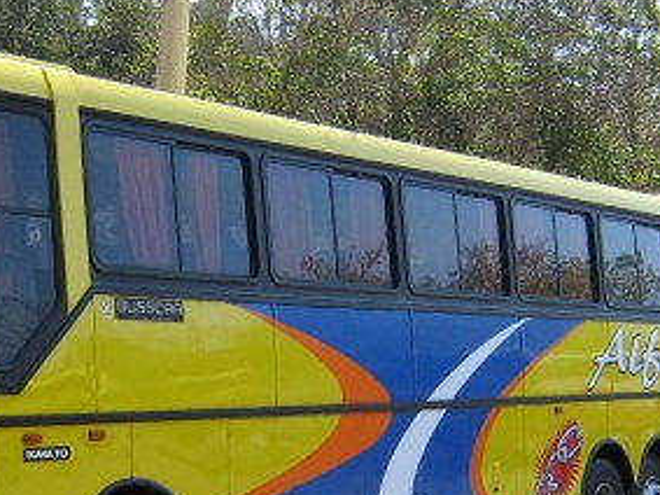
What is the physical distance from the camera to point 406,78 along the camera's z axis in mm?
29632

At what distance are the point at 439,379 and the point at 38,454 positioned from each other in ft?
14.0

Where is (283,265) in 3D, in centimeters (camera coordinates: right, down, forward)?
(-30, 11, 984)

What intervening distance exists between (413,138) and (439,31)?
2.05 m

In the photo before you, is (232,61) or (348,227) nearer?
(348,227)

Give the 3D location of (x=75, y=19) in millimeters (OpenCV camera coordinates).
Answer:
(-6879, -6161, 41385)

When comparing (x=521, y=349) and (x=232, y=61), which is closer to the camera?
(x=521, y=349)

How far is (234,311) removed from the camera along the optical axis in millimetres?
9322

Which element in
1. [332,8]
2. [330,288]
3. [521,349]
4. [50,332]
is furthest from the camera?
[332,8]

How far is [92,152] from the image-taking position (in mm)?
8486

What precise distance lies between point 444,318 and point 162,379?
3.34m

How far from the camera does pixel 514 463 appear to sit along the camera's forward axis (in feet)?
40.3

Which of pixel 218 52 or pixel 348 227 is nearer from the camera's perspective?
pixel 348 227

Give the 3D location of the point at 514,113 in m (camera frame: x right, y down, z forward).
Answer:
(3.58, -2.61, 30.79)

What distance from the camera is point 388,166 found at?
11181 millimetres

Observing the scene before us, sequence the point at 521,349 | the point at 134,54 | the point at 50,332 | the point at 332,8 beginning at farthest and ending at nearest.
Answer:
the point at 134,54, the point at 332,8, the point at 521,349, the point at 50,332

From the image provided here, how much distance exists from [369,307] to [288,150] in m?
1.28

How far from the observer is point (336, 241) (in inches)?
411

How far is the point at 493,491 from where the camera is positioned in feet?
39.2

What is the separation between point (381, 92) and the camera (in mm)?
29753

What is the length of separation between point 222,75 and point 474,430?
2139 centimetres

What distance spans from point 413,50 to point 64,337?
2249cm

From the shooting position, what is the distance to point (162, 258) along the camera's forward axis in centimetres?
886
